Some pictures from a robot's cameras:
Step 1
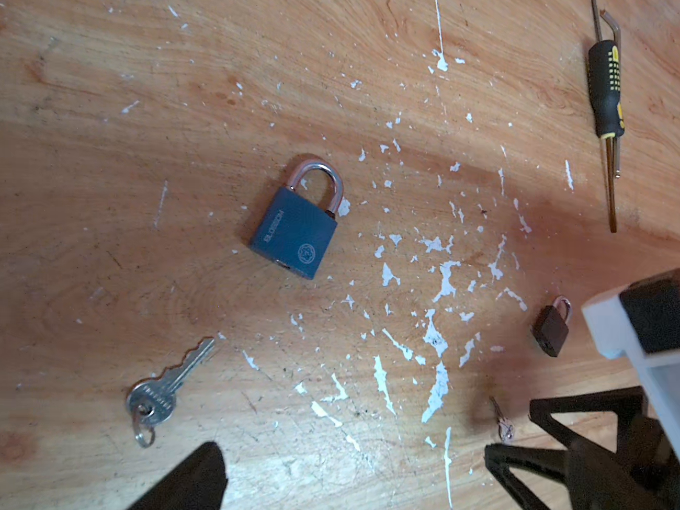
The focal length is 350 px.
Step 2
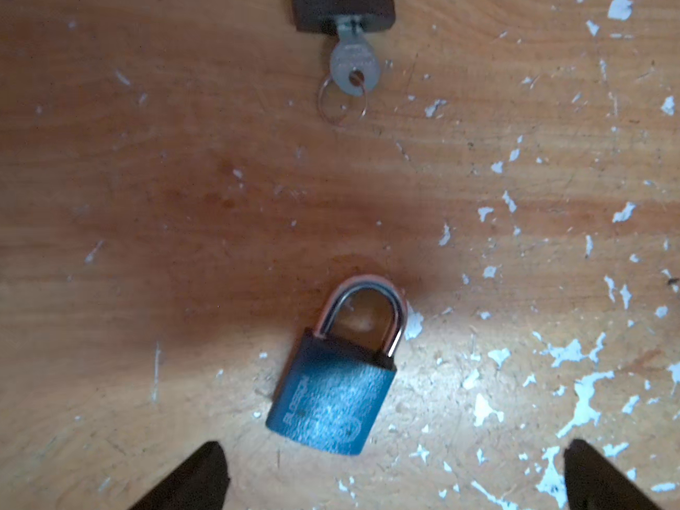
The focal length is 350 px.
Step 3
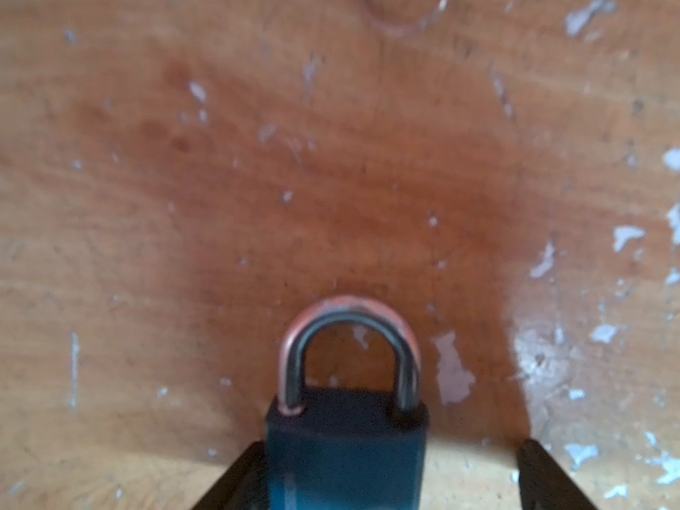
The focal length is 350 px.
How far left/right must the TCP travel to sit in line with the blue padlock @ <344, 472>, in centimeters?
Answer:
Left 1.0 cm
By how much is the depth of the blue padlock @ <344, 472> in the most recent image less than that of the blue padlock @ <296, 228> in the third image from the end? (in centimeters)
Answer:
10.9 cm
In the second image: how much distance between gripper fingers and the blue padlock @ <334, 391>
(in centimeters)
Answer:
3.8 cm
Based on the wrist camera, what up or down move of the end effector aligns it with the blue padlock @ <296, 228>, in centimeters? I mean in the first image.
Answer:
Up 1.6 cm
